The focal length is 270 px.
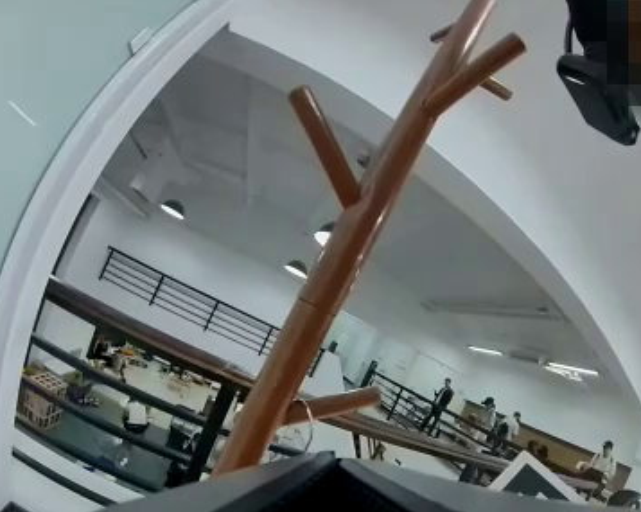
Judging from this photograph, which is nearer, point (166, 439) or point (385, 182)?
point (385, 182)

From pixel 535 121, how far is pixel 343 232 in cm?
216.4

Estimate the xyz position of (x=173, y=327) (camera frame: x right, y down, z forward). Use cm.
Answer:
(-377.1, 167.0, 628.1)

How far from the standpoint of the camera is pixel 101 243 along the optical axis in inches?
230.19

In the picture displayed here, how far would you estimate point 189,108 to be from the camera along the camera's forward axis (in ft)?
13.58

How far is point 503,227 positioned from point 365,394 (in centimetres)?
153.7

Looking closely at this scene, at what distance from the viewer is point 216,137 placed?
4.71m

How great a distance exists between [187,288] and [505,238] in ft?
22.22

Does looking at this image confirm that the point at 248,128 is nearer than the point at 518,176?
No

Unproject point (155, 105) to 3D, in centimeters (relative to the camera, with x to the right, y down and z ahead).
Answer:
(-262.0, -255.5, 399.9)

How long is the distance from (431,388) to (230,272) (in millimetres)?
6110

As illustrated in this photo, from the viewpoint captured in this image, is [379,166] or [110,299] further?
[110,299]

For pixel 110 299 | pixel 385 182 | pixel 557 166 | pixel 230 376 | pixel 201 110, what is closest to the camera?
pixel 385 182

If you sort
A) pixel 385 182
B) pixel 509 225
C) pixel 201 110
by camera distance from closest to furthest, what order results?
pixel 385 182 → pixel 509 225 → pixel 201 110

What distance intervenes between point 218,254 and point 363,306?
3942mm

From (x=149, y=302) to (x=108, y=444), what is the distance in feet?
11.53

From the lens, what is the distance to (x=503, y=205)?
1281 mm

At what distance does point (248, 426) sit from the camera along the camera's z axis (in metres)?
0.15

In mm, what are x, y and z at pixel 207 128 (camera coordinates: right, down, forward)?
(-1909, -2245, 4524)

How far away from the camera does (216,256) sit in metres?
6.84

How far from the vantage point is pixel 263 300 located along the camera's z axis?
685.7 cm

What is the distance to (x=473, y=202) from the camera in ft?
4.40

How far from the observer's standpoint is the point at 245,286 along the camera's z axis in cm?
684.7
